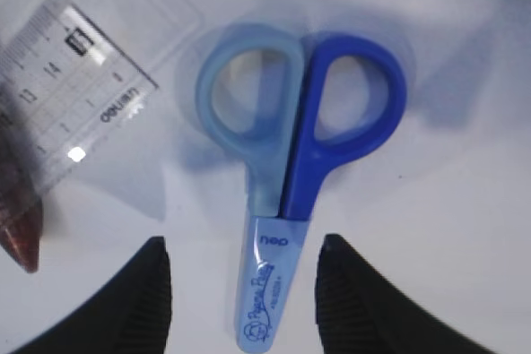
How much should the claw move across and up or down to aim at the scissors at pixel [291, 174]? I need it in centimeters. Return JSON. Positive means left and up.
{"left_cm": -1, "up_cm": 2}

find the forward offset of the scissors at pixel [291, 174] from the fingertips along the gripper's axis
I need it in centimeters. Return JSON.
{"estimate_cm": 1}

